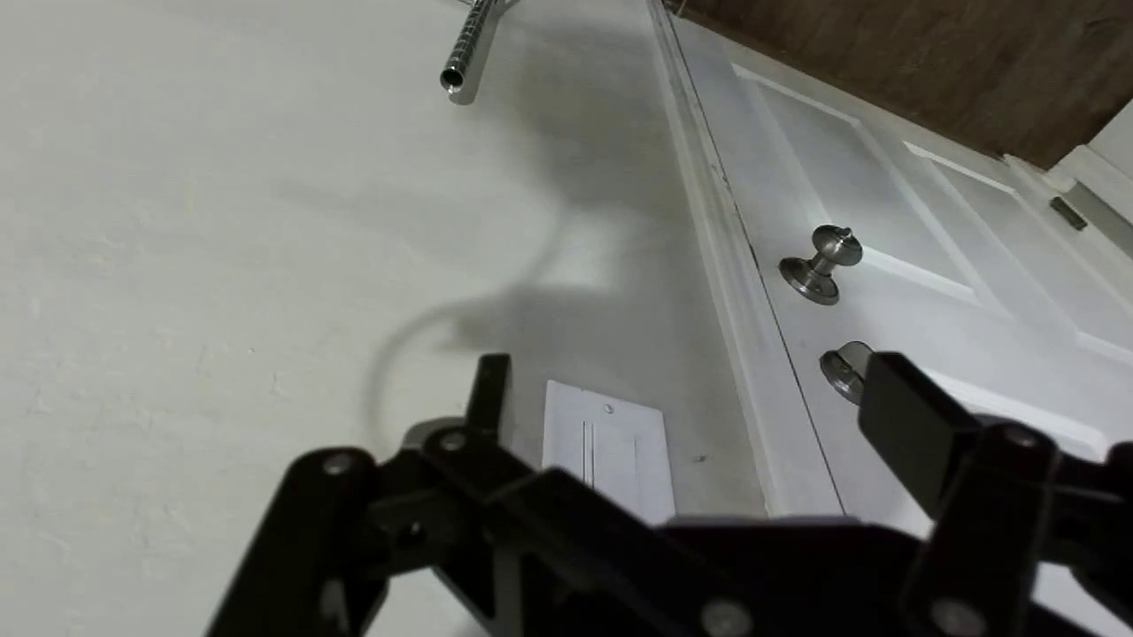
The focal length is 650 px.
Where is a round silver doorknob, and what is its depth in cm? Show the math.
Location: (804, 272)
Edges: (798, 291), (856, 238)
Span in pixels = sqrt((856 - 798)**2 + (291 - 238)**2) = 79 px
Real span ~ 7.5 cm
Depth = focal length * real span / span in pixels = 650 * 7.5 / 79 = 61.7 cm
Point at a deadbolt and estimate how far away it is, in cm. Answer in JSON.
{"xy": [843, 361], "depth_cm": 56.2}
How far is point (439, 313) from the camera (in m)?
0.419
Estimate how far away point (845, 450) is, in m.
0.484
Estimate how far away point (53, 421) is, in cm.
28.0
